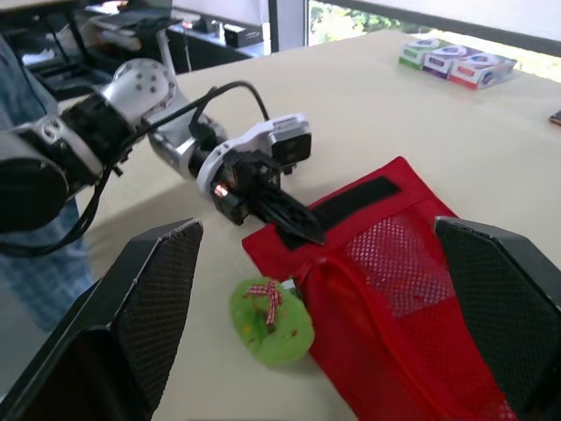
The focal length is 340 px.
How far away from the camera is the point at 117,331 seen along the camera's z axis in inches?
2.26

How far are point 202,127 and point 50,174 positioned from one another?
0.428ft

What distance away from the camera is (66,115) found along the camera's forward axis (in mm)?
302

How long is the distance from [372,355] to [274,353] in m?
0.068

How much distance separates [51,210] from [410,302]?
296mm

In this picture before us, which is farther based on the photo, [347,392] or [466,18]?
[466,18]

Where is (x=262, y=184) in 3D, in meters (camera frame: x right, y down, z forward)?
(-0.017, -0.021, 0.306)

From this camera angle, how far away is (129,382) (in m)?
0.062

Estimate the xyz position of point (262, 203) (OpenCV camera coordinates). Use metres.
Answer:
(-0.017, -0.003, 0.304)

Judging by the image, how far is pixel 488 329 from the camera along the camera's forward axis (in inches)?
3.02

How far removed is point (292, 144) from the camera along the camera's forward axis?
33.3 cm

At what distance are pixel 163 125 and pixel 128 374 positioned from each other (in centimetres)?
30.5

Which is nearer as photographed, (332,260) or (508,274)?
(508,274)

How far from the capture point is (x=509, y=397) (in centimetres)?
7.1

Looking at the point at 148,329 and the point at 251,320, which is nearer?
the point at 148,329

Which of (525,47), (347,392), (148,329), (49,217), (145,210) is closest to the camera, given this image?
(148,329)

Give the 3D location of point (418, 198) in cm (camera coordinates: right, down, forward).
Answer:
(12.7, -0.8, 32.1)

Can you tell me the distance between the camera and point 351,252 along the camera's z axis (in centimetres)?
28.4

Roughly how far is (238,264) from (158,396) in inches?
9.66

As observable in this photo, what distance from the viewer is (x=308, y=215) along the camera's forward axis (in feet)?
0.964

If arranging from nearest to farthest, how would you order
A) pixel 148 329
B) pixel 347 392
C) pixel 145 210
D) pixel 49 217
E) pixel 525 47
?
pixel 148 329
pixel 347 392
pixel 49 217
pixel 145 210
pixel 525 47

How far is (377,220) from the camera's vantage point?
303mm

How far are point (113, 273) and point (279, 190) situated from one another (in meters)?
0.241
